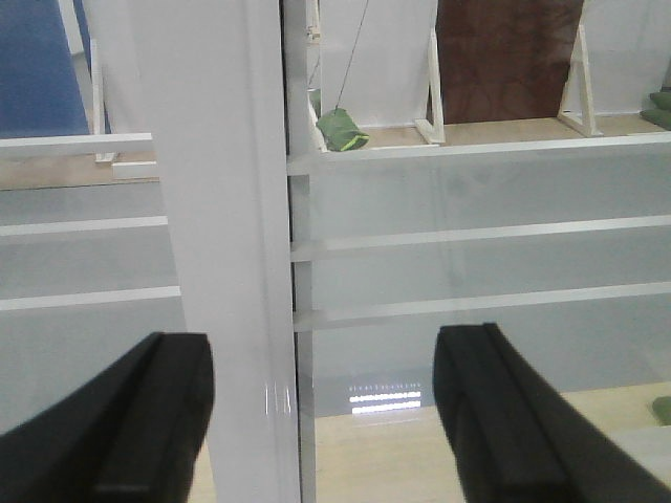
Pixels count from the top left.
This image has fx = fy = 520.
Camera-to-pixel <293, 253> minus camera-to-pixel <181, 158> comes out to 2.2 in.
